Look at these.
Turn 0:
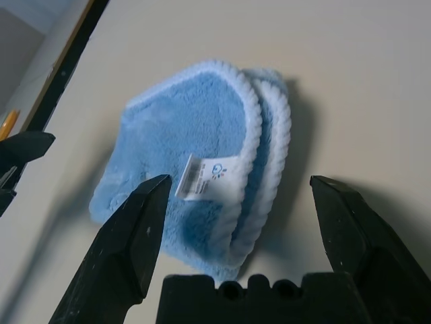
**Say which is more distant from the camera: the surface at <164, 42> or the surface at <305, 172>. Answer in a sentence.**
When the surface at <164, 42> and the surface at <305, 172> are compared by camera distance, the farther is the surface at <164, 42>.

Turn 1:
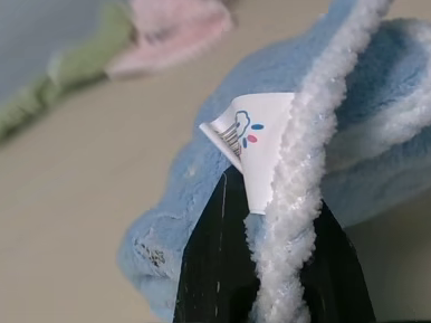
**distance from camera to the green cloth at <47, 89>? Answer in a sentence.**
The green cloth at <47, 89> is at a depth of 25.1 in.

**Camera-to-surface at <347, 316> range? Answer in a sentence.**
The surface at <347, 316> lies at roughly 2.9 in from the camera.

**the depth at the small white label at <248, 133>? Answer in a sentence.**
Measured from the camera, the small white label at <248, 133> is 4.4 in away.

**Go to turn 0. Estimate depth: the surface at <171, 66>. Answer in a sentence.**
The camera depth at the surface at <171, 66> is 11.4 in.

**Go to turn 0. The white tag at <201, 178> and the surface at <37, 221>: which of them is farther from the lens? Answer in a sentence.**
Of the white tag at <201, 178> and the surface at <37, 221>, the one with the larger depth is the surface at <37, 221>.

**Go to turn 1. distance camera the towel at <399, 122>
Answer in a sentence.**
The distance from the camera to the towel at <399, 122> is 4.3 in.

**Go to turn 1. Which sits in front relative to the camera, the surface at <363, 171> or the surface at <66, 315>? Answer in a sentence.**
Of the surface at <363, 171> and the surface at <66, 315>, the camera is closer to the surface at <363, 171>.

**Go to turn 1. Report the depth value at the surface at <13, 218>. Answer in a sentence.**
The camera sees the surface at <13, 218> at a depth of 17.0 in.

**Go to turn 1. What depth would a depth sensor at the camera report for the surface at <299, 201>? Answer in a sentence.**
The picture puts the surface at <299, 201> at a depth of 3.4 in.

